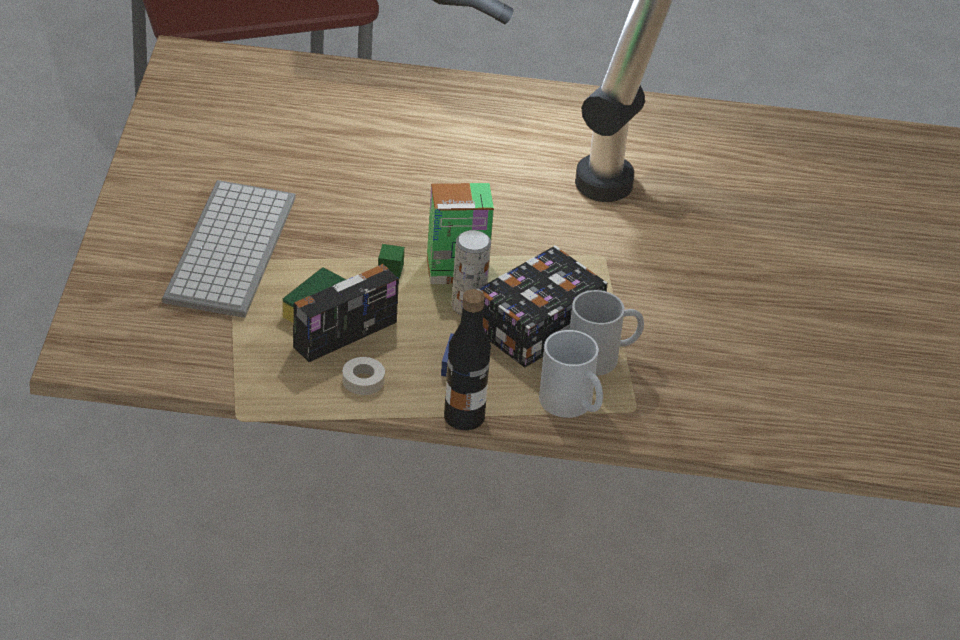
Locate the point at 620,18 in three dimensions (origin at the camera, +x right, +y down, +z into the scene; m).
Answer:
(0.320, -0.687, 5.629)

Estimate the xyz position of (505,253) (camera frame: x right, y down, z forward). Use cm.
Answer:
(4.0, -10.5, 389.5)

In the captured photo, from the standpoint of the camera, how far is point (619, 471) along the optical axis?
4.519m

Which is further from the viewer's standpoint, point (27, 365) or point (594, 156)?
point (27, 365)

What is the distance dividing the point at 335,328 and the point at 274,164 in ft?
1.534

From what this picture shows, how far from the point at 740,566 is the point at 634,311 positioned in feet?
2.789

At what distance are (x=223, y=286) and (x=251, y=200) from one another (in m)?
0.212

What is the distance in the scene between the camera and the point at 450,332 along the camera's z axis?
374.3 centimetres

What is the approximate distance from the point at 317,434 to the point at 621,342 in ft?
3.269

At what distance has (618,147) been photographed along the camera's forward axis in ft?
12.994

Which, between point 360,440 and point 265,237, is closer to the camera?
point 265,237

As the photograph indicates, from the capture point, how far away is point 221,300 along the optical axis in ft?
12.274

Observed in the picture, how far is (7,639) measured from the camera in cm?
412.8

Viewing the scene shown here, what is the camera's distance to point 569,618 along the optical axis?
4.240 metres

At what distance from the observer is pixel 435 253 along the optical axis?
3785mm

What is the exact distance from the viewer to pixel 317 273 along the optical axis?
148.42 inches

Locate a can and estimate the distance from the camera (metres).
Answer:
(470, 265), 3.700 metres

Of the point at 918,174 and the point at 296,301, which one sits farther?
the point at 918,174

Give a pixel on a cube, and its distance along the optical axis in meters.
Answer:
(392, 258), 3.811 meters
